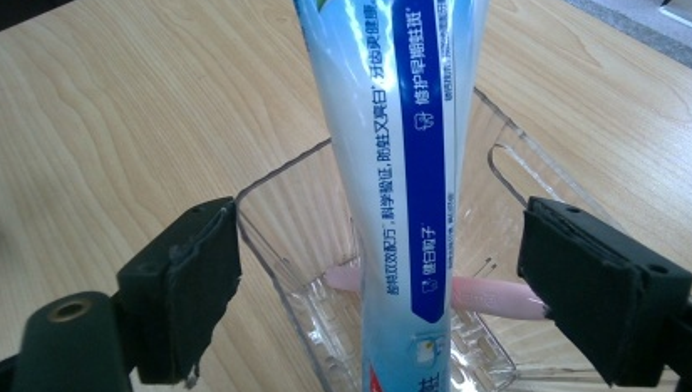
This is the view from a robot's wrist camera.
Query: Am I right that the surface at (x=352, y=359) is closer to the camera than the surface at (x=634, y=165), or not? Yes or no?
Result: yes
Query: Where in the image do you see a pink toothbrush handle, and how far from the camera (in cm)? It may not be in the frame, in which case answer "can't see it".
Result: (x=486, y=295), 12.6 cm
